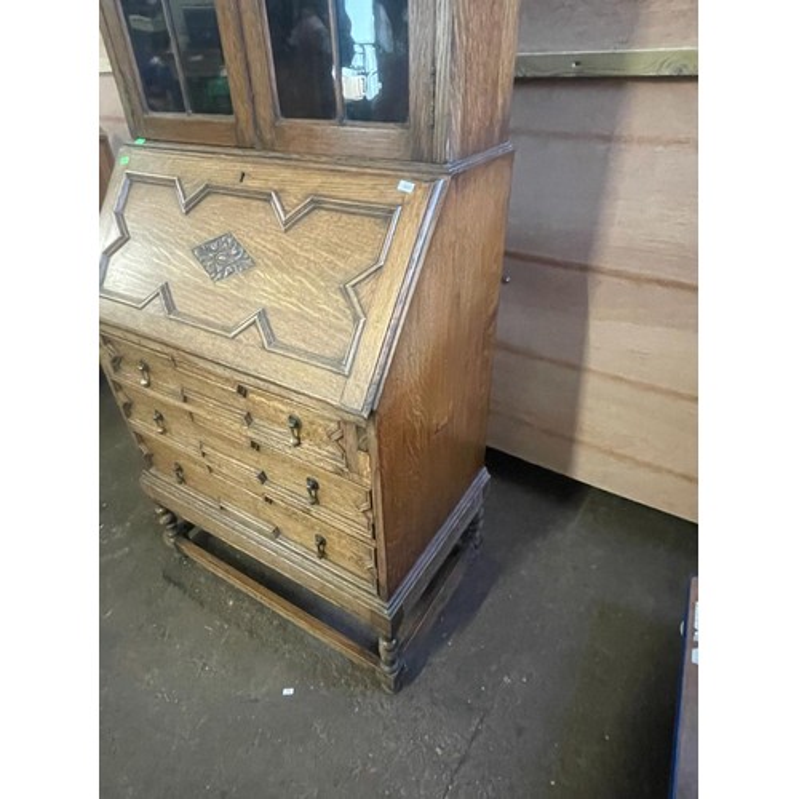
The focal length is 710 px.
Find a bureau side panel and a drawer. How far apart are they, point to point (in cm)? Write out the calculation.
Bureau side panel: at (440, 373), depth ≈ 147.5 cm
Drawer: at (262, 512), depth ≈ 169.7 cm
Gap across the image ≈ 52.2 cm
Depth gap = 169.7 − 147.5 = 22.2 cm
Total distance = √(gap across the image² + depth gap²) = √(52.2² + 22.2²) = 56.7 cm
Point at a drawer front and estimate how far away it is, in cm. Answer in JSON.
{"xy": [238, 406], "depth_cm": 148.8}
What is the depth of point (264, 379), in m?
1.357
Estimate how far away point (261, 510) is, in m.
1.697
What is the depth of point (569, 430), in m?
2.165
